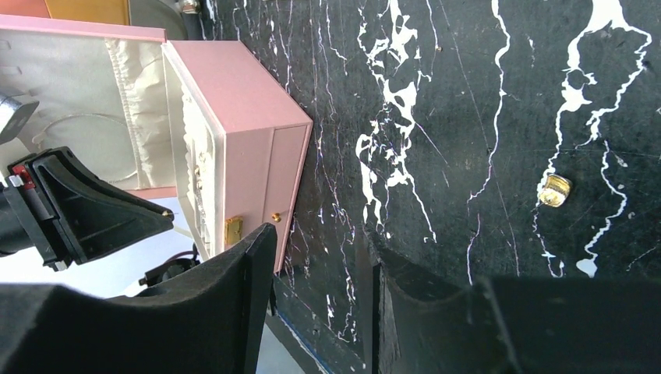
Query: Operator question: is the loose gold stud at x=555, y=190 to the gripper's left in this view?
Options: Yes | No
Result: No
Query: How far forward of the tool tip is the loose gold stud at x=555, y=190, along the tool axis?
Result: 0.7 centimeters
